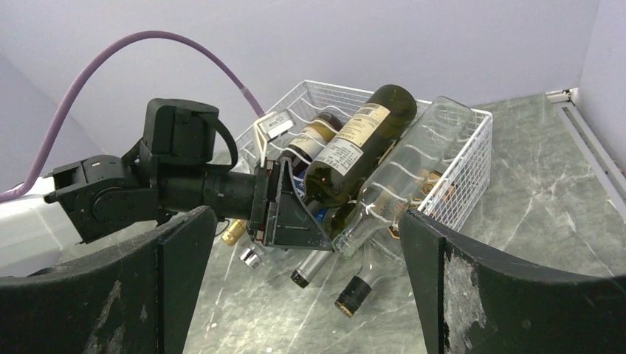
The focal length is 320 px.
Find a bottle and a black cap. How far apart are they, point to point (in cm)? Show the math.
Bottle: pixel (392, 186), depth ≈ 38.9 cm
Black cap: pixel (357, 290), depth ≈ 41.0 cm
Difference in the image plane ≈ 14.1 cm
Depth difference = 41.0 - 38.9 = 2.1 cm
Distance = √(difference in the image plane² + depth difference²) = √(14.1² + 2.1²) = 14.3 cm
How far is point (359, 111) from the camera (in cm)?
46.9
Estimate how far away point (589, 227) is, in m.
0.425
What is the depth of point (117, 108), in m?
0.818
